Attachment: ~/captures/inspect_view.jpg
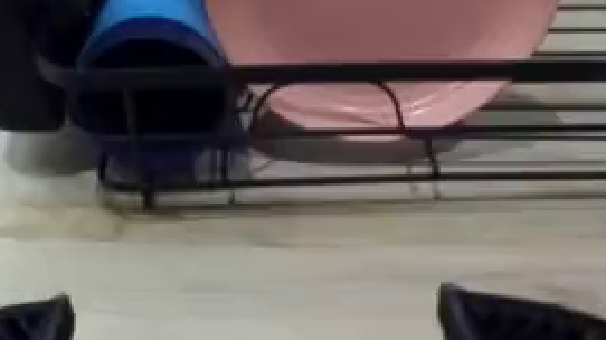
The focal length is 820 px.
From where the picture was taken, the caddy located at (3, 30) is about 37.4 cm away.
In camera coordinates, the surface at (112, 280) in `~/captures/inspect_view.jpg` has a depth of 39.1 cm.
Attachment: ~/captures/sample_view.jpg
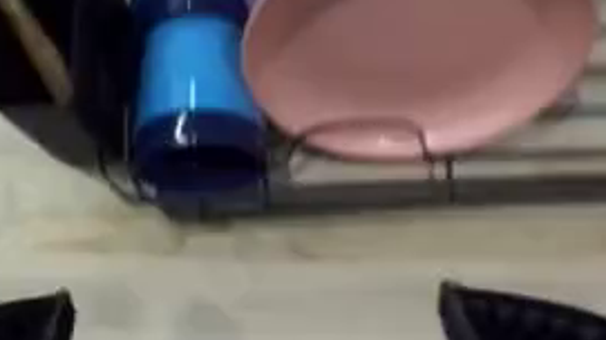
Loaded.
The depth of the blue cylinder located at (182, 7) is 45.4 cm.
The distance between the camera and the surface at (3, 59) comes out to 43.1 cm.
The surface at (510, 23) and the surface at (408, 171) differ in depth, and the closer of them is the surface at (510, 23).
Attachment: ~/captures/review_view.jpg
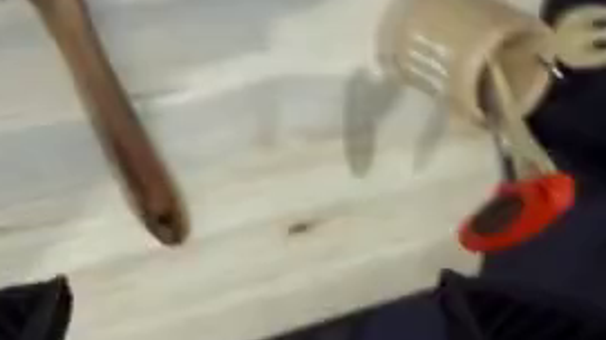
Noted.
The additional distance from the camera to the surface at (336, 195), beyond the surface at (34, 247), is 9.0 cm.
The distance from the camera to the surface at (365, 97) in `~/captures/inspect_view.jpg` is 44.1 cm.
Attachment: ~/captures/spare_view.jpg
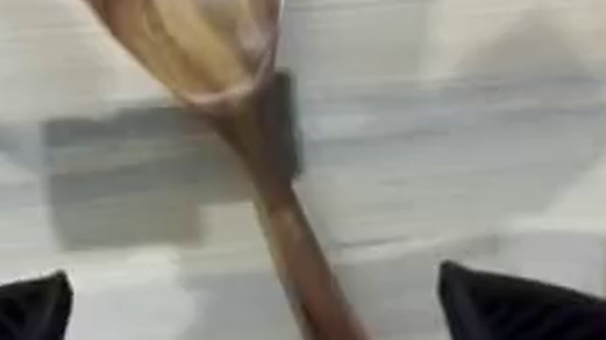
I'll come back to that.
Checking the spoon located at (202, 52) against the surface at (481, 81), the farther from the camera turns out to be the surface at (481, 81).
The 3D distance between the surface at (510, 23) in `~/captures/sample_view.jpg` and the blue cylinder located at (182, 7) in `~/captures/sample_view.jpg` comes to 17.4 cm.
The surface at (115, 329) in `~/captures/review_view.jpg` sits 43.6 cm from the camera.
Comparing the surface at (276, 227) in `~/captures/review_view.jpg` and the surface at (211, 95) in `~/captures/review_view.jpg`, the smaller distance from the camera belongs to the surface at (211, 95) in `~/captures/review_view.jpg`.
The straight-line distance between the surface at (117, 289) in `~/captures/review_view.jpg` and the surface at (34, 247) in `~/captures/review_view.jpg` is 5.6 cm.
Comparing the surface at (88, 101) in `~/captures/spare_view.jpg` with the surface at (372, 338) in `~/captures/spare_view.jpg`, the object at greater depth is the surface at (372, 338) in `~/captures/spare_view.jpg`.
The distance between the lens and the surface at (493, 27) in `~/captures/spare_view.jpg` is 31.4 cm.
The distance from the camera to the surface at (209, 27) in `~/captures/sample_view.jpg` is 45.1 cm.
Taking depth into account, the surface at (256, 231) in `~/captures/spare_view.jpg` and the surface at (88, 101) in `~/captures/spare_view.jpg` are 8.0 cm apart.
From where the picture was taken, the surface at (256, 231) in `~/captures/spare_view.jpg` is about 31.6 cm away.
